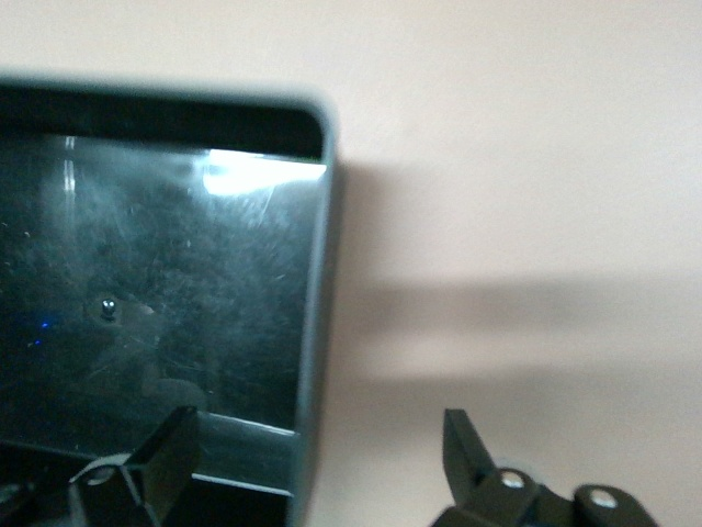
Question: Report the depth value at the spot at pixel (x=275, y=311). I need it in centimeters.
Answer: I'd estimate 27.1 centimeters.

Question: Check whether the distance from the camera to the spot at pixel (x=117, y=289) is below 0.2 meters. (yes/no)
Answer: No

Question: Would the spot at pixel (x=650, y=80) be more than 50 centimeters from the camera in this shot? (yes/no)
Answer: No

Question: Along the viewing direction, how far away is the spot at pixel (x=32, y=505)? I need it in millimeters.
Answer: Roughly 101 millimeters.

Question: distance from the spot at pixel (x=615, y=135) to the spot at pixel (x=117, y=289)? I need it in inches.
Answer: My estimate is 12.7 inches.

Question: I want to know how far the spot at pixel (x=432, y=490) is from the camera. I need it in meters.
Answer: Its depth is about 0.266 meters.

